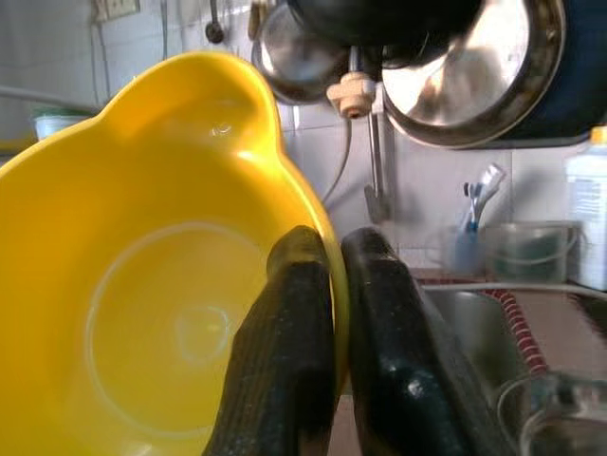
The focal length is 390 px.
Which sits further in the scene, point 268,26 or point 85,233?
point 268,26

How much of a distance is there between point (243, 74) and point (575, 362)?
0.417 meters

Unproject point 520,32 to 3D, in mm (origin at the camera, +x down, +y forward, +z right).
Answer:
(-256, 511, 293)

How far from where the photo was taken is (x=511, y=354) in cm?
45.0

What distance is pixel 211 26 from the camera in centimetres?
75.7

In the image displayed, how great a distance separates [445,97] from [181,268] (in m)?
0.552

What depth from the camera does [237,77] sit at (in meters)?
0.115

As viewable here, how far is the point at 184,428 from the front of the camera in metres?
0.127

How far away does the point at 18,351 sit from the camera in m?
0.127

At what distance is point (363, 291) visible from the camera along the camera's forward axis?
0.070 metres

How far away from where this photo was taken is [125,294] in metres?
0.143

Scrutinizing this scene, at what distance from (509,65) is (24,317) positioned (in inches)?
23.77

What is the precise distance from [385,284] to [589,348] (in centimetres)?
43.9

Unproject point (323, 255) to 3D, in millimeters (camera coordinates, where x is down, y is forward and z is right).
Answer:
(7, 78, 4)

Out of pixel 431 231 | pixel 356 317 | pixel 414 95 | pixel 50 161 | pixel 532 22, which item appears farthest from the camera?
pixel 431 231

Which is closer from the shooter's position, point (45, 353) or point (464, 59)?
point (45, 353)

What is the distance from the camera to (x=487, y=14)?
0.528 meters

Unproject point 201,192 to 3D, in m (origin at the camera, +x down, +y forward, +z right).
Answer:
(-0.011, 0.142, -0.038)

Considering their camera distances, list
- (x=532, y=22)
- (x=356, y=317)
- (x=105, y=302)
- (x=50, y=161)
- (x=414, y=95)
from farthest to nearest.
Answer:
(x=414, y=95) > (x=532, y=22) > (x=105, y=302) > (x=50, y=161) > (x=356, y=317)

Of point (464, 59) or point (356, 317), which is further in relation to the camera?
point (464, 59)

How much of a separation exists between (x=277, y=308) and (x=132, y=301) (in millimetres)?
101

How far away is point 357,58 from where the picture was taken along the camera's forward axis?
1.759 feet

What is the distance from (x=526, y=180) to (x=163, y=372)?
0.659 meters
